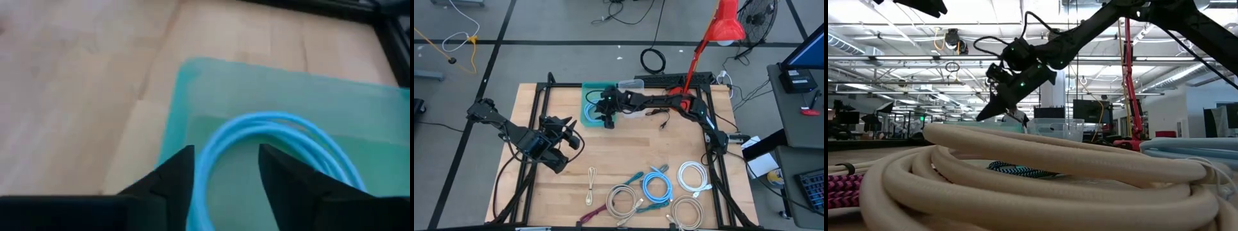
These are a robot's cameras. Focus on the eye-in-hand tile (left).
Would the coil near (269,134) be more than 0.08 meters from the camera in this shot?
Yes.
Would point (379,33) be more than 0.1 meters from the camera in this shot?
Yes.
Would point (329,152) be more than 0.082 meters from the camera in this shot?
Yes.
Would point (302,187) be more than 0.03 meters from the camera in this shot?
Yes.
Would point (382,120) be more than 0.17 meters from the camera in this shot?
Yes.
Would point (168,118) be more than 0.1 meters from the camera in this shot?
Yes.
